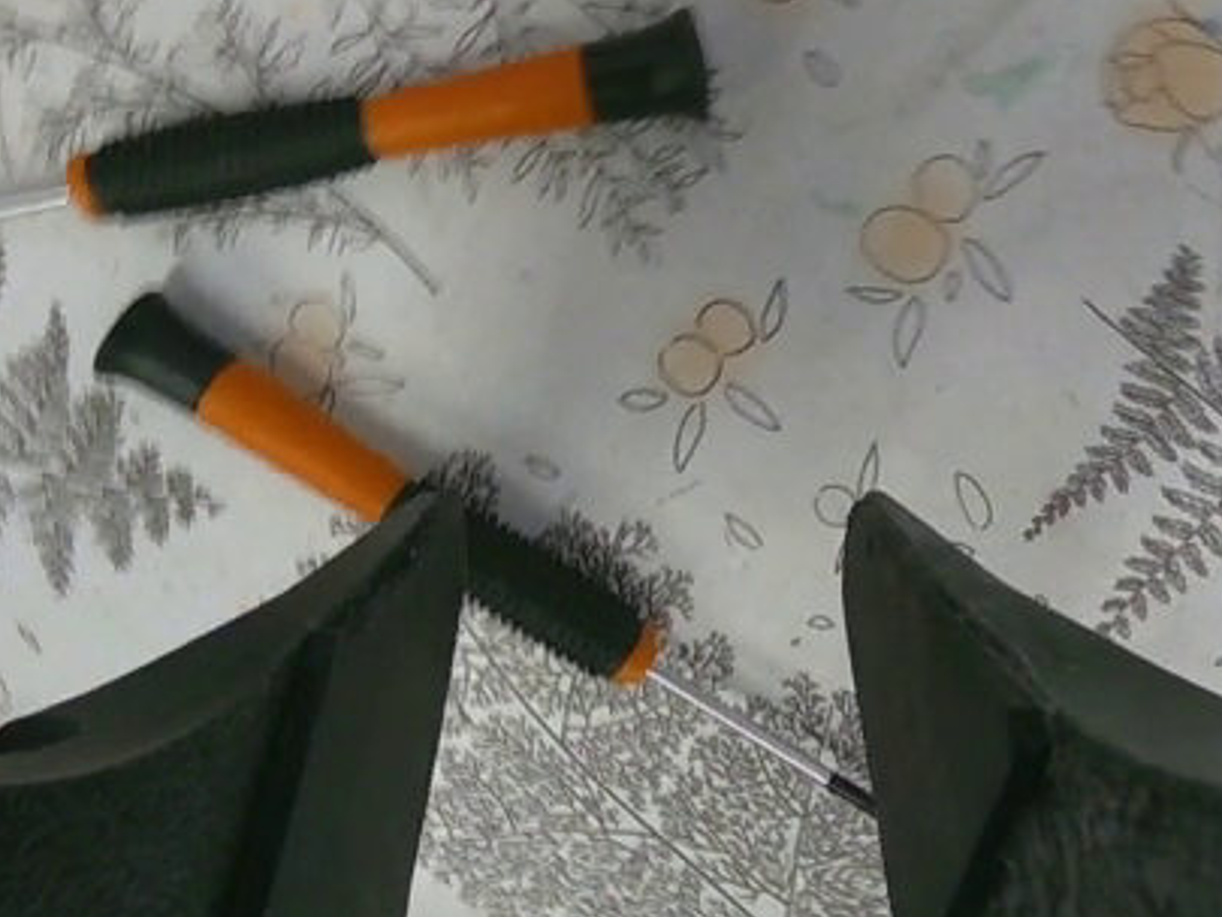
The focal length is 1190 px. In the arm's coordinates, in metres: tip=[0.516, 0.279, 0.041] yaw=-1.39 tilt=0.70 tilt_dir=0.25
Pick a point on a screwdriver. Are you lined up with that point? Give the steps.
Screwdriver: pixel (641, 73)
Where the gripper would land if it went straight down: (668, 446)
Gap right in the picture ≈ -0.003 m
Gap up in the picture ≈ 0.055 m
Picture right, in the arm's axes = (cos(yaw), sin(yaw)) = (cos(-1.39), sin(-1.39)) = (0.180, -0.984)
Picture up, in the arm's axes = (-sin(yaw), cos(yaw)) = (0.984, 0.180)
Move = gap right * picture right + gap up * picture up = -0.003 * (0.180, -0.984) + 0.055 * (0.984, 0.180) = (0.054, 0.013) m
Target = tip + move = (0.516, 0.279) + (0.054, 0.013) = (0.570, 0.292) m
Distance to move = sqrt(0.054^2 + 0.013^2) = 0.056 m
Lined up (within 0.02 m)? 0.056 >= 0.02, so no
